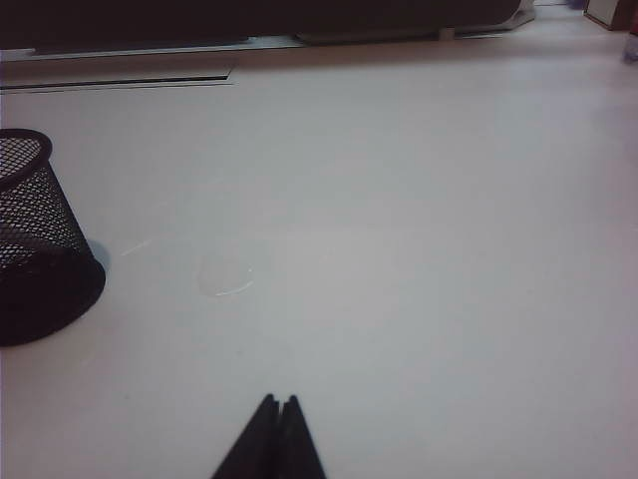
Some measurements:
(1) Which is nearer to us in this shot, point (529, 195) or point (379, 57)? Tell me briefly.
Solution: Point (529, 195).
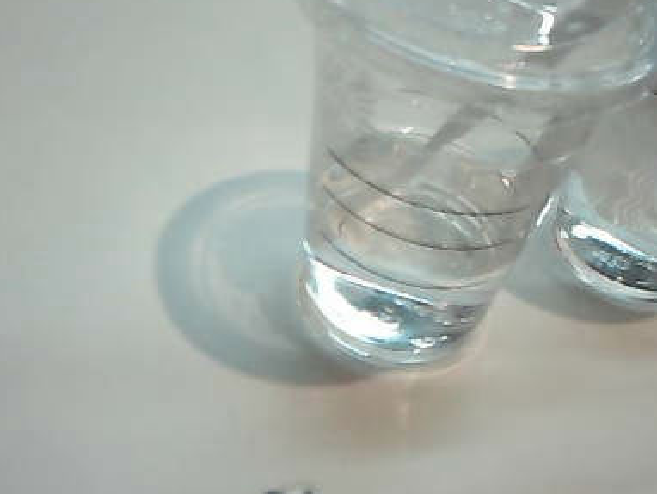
(2) Which is nearer to us in this shot, point (274, 214) or point (434, 102)? Tell me briefly.
Solution: Point (434, 102).
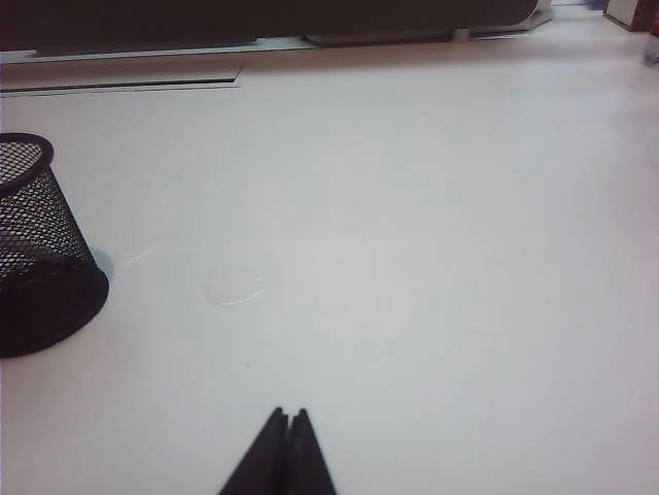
(3) Which is nearer to us in this shot, point (233, 122) or point (172, 384)? Tell me briefly.
Solution: Point (172, 384).
